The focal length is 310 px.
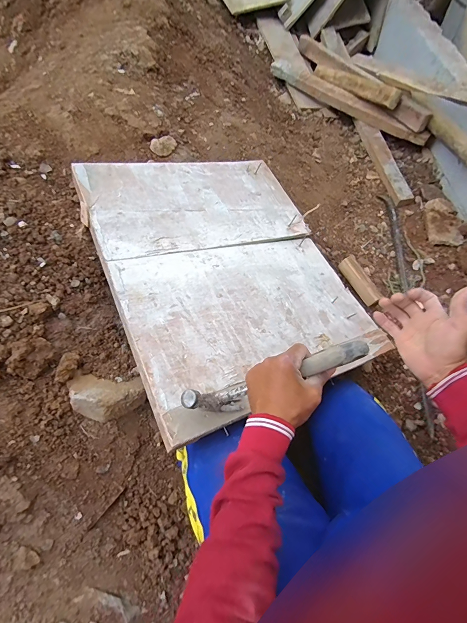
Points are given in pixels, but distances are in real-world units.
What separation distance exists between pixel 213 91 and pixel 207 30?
0.500 m

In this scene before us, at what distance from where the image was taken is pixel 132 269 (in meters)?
0.592

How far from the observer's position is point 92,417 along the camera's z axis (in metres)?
0.553

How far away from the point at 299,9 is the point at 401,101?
0.949 meters

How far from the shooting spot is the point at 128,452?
583 mm

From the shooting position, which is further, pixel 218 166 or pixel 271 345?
pixel 218 166

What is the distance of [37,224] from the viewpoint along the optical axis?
0.659 meters

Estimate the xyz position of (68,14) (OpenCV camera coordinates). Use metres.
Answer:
(-0.597, -1.075, 1.113)

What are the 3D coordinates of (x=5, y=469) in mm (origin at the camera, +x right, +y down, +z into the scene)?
(-360, 250, 486)

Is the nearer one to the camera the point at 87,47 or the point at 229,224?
the point at 229,224

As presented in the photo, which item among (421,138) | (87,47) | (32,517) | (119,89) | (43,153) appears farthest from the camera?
(421,138)

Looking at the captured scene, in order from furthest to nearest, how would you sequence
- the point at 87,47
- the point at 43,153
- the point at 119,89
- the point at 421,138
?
the point at 421,138 > the point at 87,47 > the point at 119,89 > the point at 43,153

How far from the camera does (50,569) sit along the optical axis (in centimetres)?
49.4

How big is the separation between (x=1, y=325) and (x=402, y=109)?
146.1 cm

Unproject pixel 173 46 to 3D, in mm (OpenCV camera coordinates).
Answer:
(-214, -944, 1095)

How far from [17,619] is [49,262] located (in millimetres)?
587

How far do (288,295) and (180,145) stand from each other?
545 mm

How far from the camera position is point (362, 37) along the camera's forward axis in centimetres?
167.2

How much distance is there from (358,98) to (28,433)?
154.9 cm

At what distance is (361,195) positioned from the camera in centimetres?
114.3

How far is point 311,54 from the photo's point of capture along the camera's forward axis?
4.852 feet

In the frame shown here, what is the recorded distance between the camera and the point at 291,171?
105.4cm
